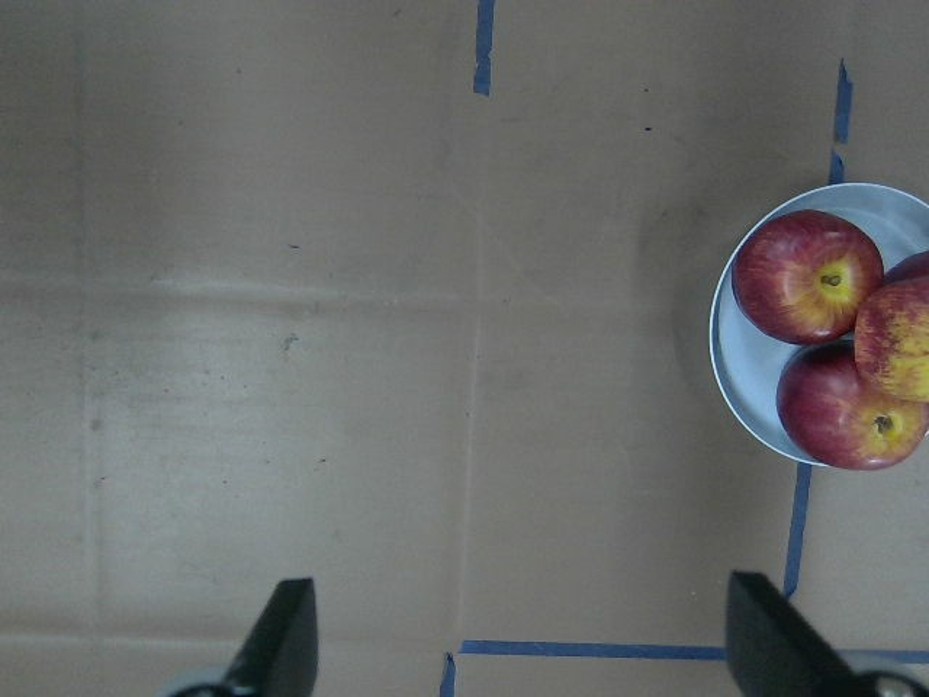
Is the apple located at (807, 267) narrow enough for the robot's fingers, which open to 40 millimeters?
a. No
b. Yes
a.
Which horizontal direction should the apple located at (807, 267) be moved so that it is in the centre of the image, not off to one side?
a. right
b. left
b.
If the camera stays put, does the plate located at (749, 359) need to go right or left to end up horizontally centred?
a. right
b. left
b.
